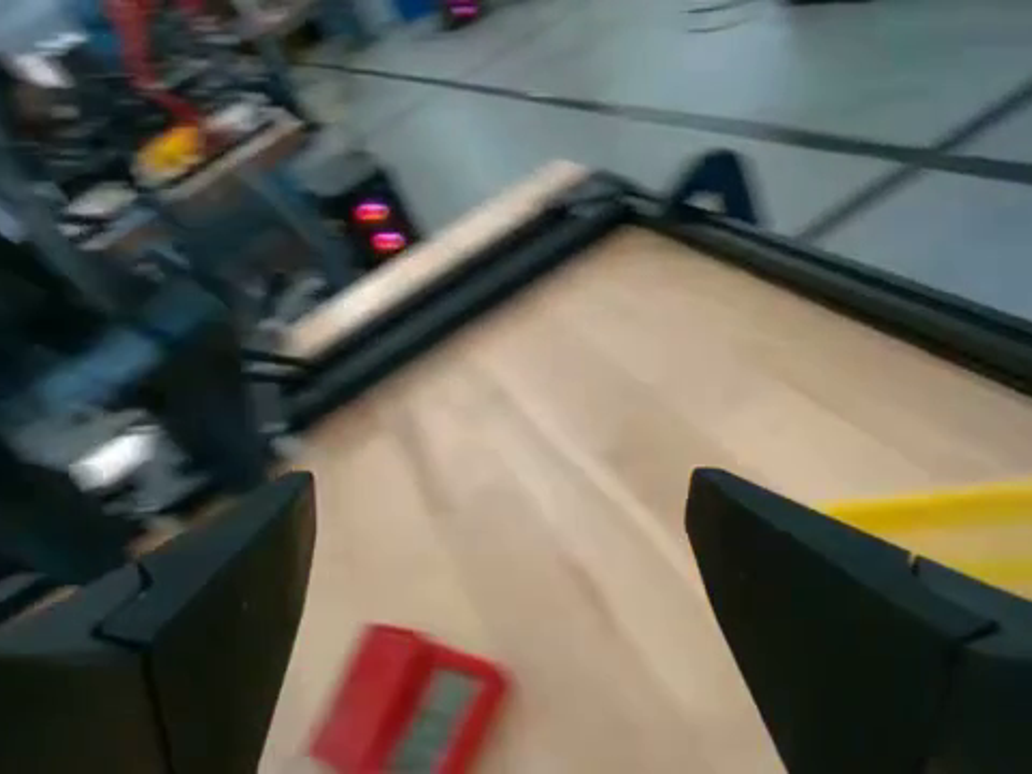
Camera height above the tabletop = 25.8 centimeters
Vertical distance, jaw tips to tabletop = 18.2 centimeters
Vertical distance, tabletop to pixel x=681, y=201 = 2.3 centimeters
